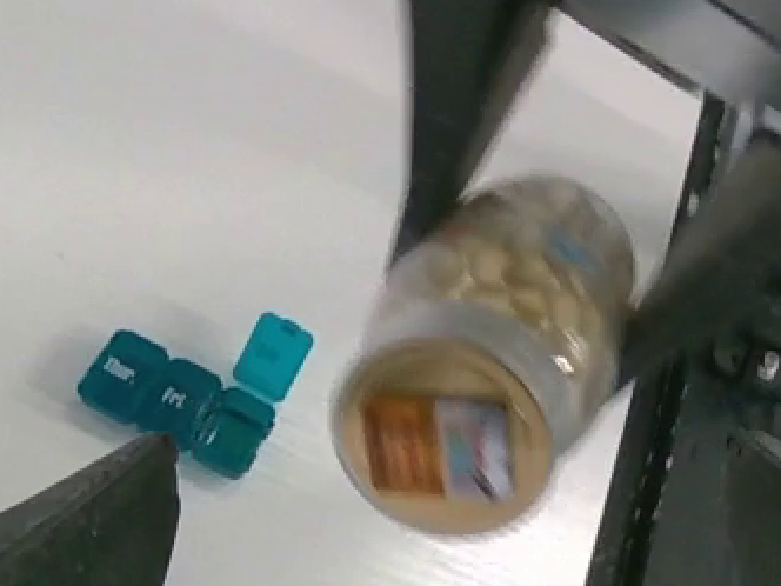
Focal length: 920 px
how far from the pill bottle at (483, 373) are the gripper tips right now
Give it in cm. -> approx. 1.4 centimeters
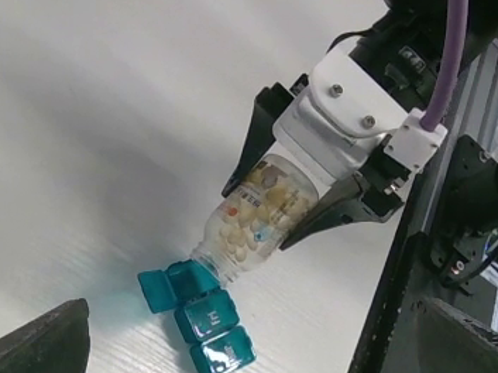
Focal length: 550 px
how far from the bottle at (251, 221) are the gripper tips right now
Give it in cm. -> approx. 22.1 centimeters
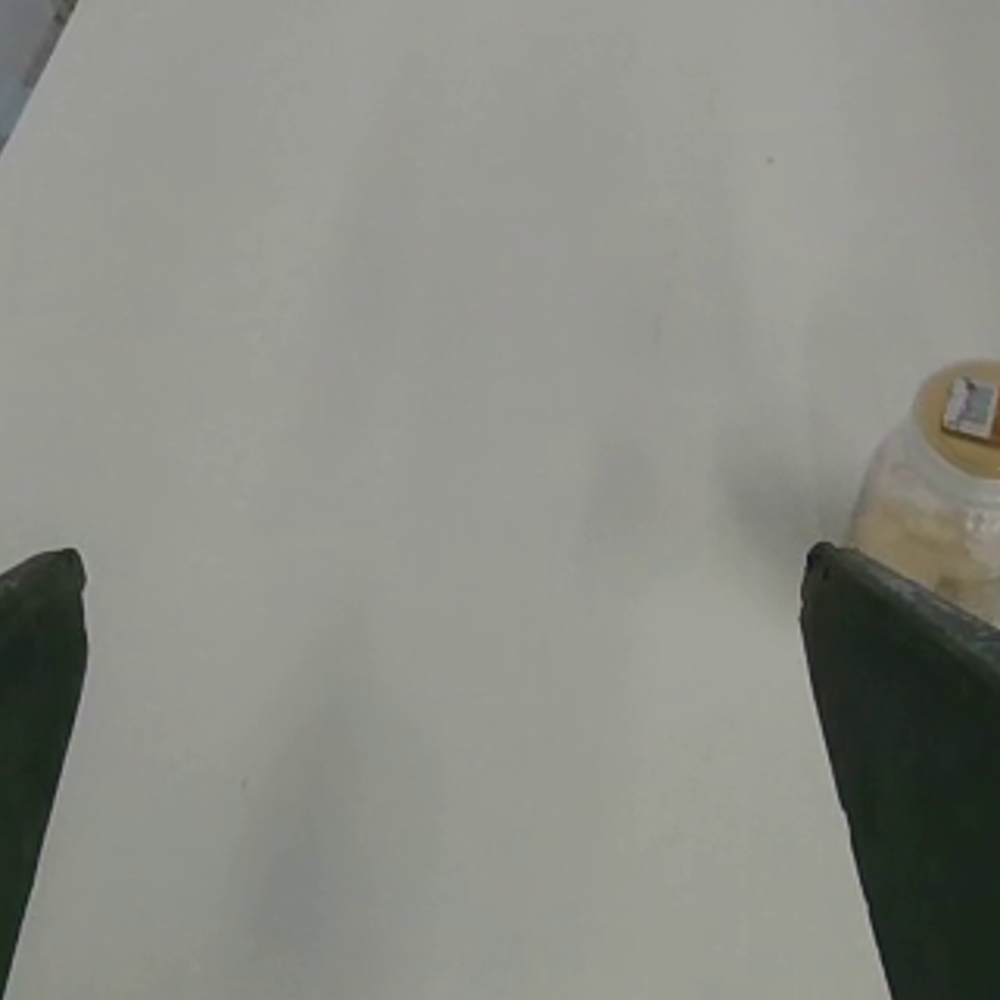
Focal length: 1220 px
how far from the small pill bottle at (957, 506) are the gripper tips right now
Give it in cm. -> approx. 20.0 centimeters
